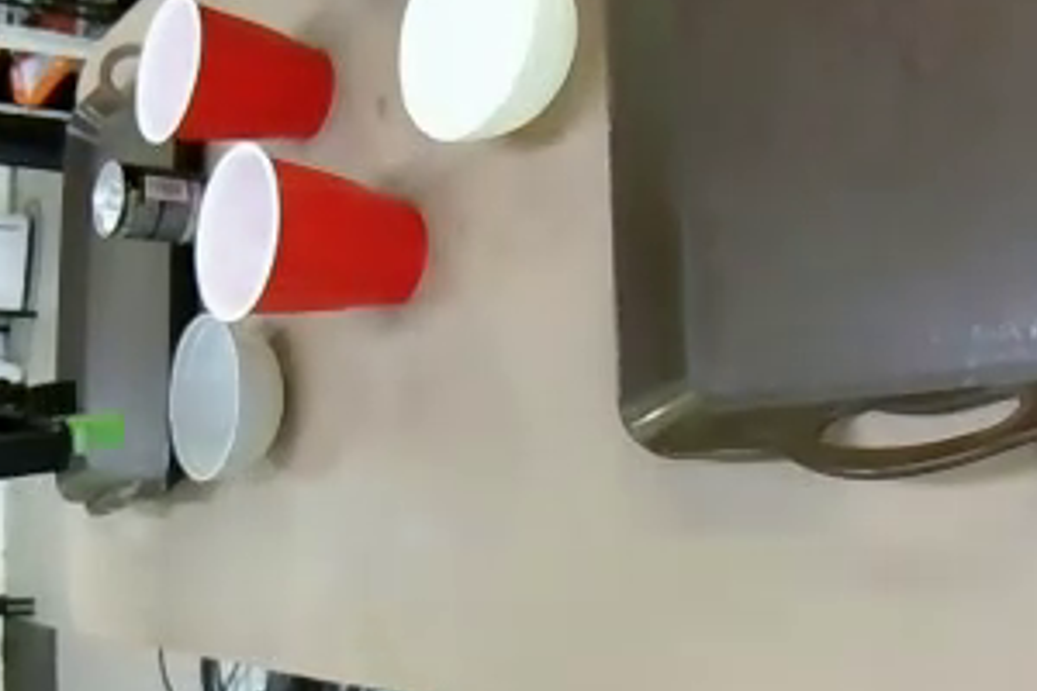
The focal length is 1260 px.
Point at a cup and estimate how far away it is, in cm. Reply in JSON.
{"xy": [292, 236], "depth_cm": 63.9}
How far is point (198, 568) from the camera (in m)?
0.944
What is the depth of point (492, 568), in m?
0.659
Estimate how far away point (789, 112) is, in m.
0.498
